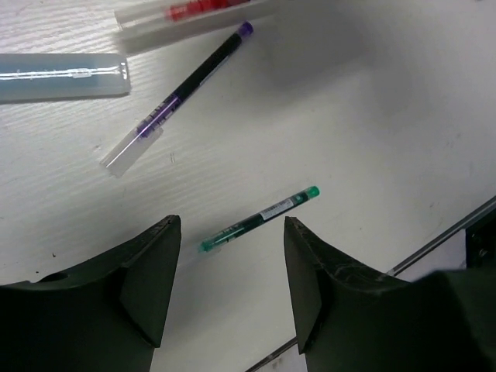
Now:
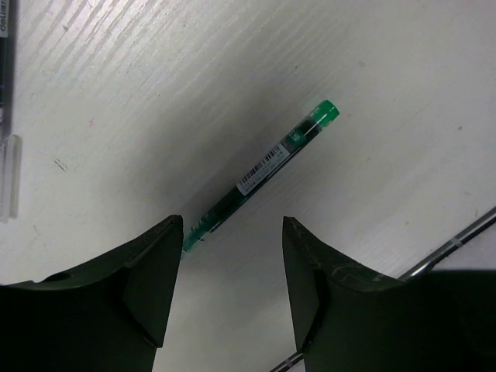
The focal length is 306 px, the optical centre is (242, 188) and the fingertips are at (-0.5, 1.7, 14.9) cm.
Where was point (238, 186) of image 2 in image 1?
[261, 213]
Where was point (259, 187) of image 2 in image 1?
[273, 218]
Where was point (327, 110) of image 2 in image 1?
[314, 190]
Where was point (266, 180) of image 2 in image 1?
[278, 215]
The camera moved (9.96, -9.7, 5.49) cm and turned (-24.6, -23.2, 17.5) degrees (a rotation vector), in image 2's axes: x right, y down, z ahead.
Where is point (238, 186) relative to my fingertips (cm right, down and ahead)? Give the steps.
Match in image 1: (261, 213)
Lens distortion: small
With the camera's turn undone = (261, 213) rotated by (24.6, 23.2, -17.5) degrees = (388, 41)
Parallax in x = 388 − 238 = 150 px
Pixels from centre = 388 − 242 = 146 px
Depth = (focal length × move right − pixels from centre × move ahead) / parallax = (306 × 9.96 − 146 × 5.49) / 150 = (3047.76 − 801.54) / 150 = 2246.22 / 150 = 15.0 cm
Right of the camera = (x − centre x) × depth / focal length = (238 − 242) × 15.0 / 306 = -0.2 cm
Down from the camera = (y − centre y) × depth / focal length = (186 − 188) × 15.0 / 306 = -0.1 cm
From the fingertips = (right, down, depth) − fingertips = (-0.2, -0.1, 15.0) − (-0.5, 1.7, 14.9) = (0.3, -1.8, 0.1) cm
Is that point where the fingertips would close? maybe
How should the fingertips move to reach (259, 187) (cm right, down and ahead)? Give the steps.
Match in image 1: (273, 218)
Lens distortion: small
With the camera's turn undone = (273, 218) rotated by (24.6, 23.2, -17.5) degrees = (405, 41)
Parallax in x = 405 − 259 = 146 px
Pixels from centre = 405 − 242 = 163 px
Depth = (focal length × move right − pixels from centre × move ahead) / parallax = (306 × 9.96 − 163 × 5.49) / 146 = (3047.76 − 894.87) / 146 = 2152.89 / 146 = 14.7 cm
Right of the camera = (x − centre x) × depth / focal length = (259 − 242) × 14.7 / 306 = 0.8 cm
Down from the camera = (y − centre y) × depth / focal length = (187 − 188) × 14.7 / 306 = 0.0 cm
From the fingertips = (right, down, depth) − fingertips = (0.8, 0.0, 14.7) − (-0.5, 1.7, 14.9) = (1.3, -1.7, -0.2) cm
Is that point where the fingertips would close? maybe
